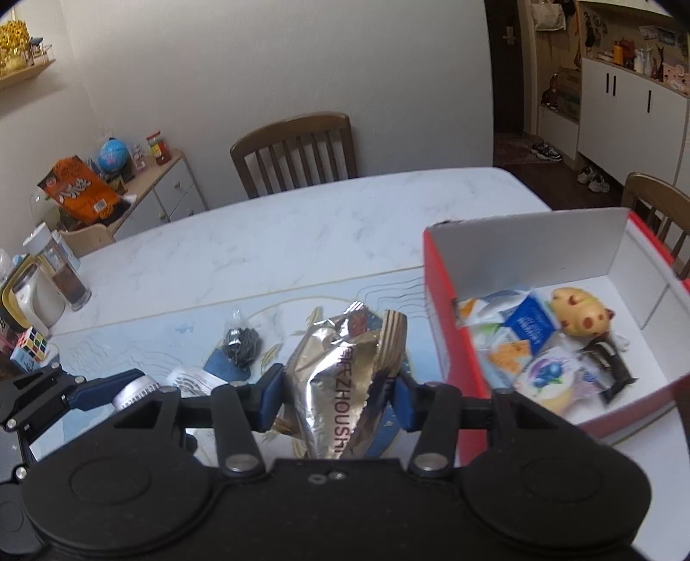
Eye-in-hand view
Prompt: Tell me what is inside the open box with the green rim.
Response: The open box's rim is red, not green, and it holds several small packets and a yellowish spotted object.

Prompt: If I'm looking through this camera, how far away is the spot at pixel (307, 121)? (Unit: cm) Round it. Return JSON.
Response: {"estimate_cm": 104}

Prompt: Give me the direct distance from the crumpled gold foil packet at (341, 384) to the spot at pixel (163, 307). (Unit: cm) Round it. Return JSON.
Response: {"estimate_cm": 46}

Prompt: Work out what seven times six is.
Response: Forty-two

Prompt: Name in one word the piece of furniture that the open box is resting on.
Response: Table

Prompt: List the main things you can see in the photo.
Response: Table, foil packet, open box with snack packets, chairs, cabinets, globe, Rubik's cube, shoes, black gripper

